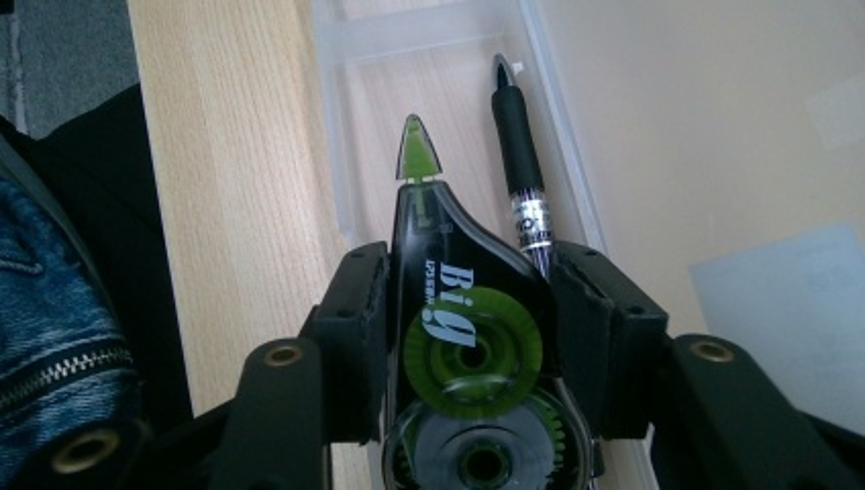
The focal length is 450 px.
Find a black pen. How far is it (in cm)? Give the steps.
Location: (529, 207)
Edge pixels: (505, 170), (536, 163)
Size in the image = sqrt((536 - 505)^2 + (170 - 163)^2) = 32 px
True size: about 1.1 cm
Distance = focal length * true size / size in the image = 450 * 1.1 / 32 = 15.5 cm
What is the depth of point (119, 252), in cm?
21.3
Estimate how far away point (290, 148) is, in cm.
16.2
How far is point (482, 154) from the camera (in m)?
0.159
